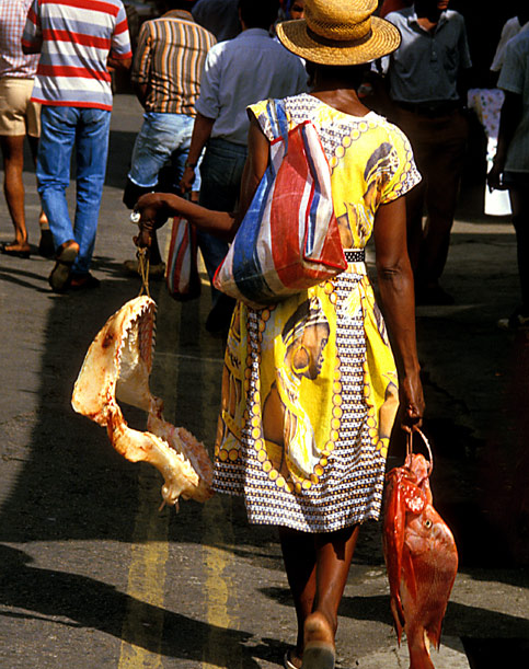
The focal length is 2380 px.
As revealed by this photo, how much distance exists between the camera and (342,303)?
6577mm

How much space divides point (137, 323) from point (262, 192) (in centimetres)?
112

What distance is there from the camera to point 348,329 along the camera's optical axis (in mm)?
6585

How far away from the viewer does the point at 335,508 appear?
659cm

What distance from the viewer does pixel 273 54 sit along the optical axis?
1319cm

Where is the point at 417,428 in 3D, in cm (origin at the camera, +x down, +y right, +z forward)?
(27, 44, 681)

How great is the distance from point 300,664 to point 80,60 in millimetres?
8780

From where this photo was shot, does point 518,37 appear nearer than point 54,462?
No

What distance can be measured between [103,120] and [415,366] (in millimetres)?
8997

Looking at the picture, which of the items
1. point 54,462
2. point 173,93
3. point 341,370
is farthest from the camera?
point 173,93

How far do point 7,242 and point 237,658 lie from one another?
467 inches

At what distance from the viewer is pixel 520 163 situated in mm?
14612

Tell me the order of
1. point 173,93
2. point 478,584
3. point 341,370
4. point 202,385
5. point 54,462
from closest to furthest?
point 341,370, point 478,584, point 54,462, point 202,385, point 173,93

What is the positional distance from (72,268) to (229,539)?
708 cm

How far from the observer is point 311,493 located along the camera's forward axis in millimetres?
6545

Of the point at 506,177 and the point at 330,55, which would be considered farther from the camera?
the point at 506,177

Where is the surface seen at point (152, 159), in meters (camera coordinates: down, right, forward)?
(-1.15, -0.73, 15.53)

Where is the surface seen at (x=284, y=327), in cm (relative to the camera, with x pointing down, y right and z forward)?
(-2, 5, 654)

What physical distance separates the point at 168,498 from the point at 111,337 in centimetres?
52

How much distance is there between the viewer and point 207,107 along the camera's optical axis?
43.4ft

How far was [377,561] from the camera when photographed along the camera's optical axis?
879cm

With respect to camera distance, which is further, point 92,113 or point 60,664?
point 92,113

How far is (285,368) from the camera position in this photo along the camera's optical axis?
6524mm
